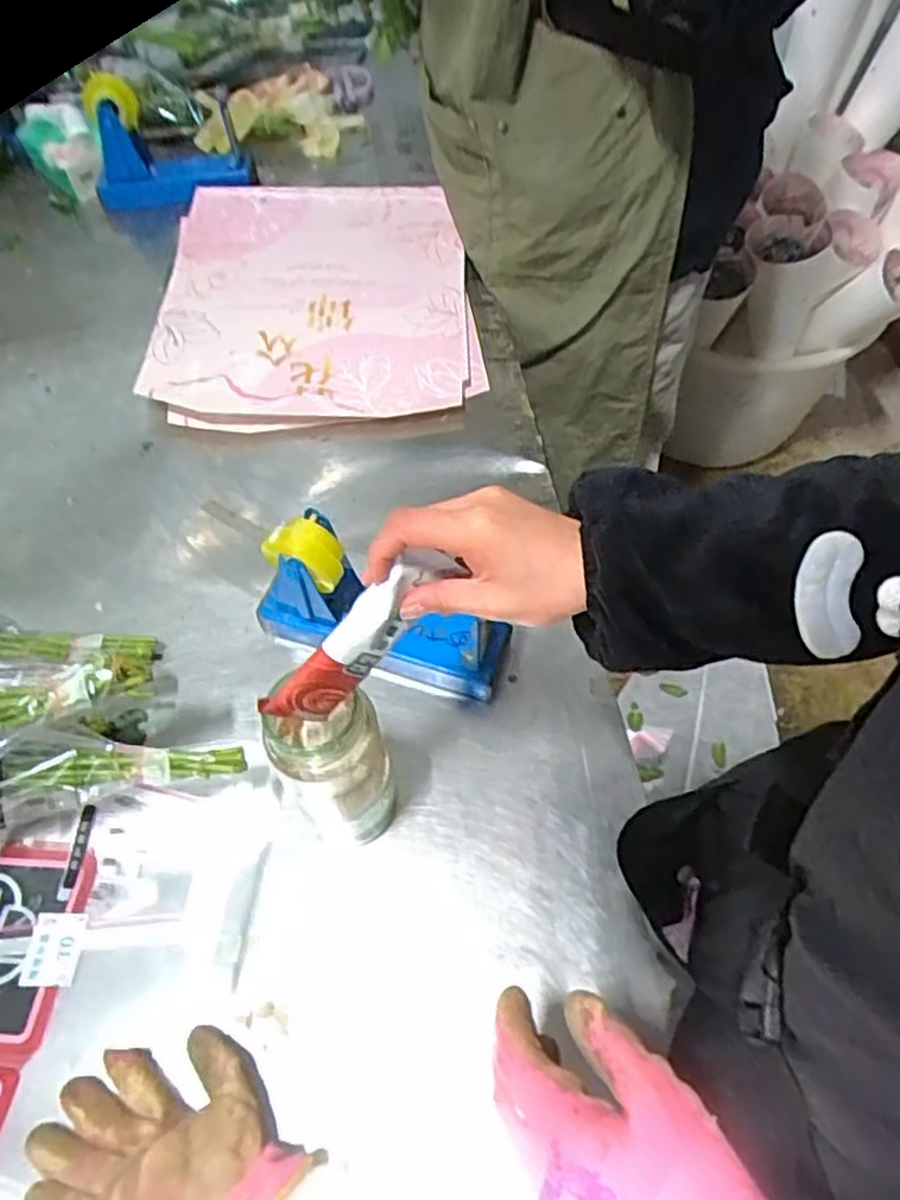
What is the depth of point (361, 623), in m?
0.401
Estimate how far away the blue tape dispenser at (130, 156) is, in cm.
91.9
